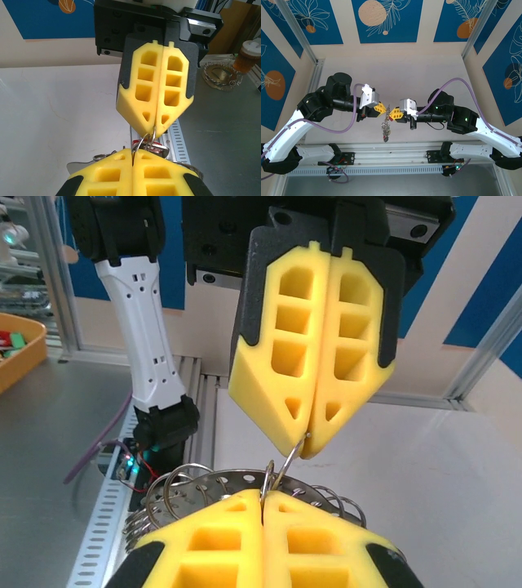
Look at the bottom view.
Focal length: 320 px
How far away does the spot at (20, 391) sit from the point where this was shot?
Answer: About 613 mm
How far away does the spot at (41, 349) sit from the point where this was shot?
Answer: About 666 mm
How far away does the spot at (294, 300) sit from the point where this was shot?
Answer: About 98 mm
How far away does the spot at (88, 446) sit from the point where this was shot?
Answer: About 548 mm
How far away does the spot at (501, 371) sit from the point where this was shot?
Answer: About 801 mm
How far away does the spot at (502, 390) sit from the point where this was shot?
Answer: About 794 mm
